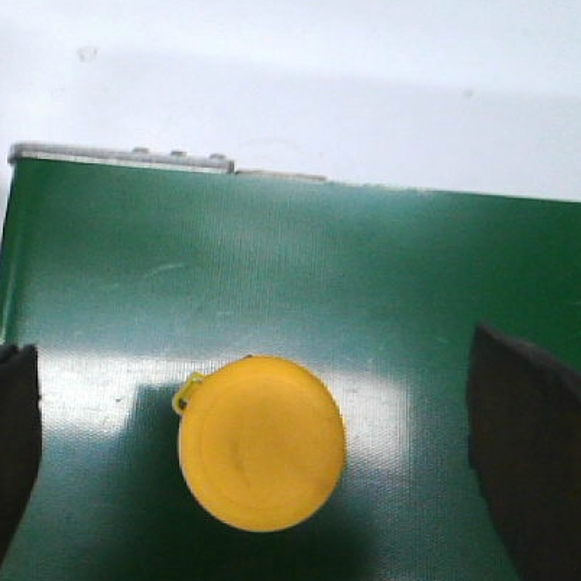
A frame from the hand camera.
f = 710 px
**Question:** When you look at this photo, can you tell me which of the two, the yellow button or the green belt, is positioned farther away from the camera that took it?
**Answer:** The green belt, I'd say.

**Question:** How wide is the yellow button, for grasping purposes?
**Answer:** 3.4 cm or so.

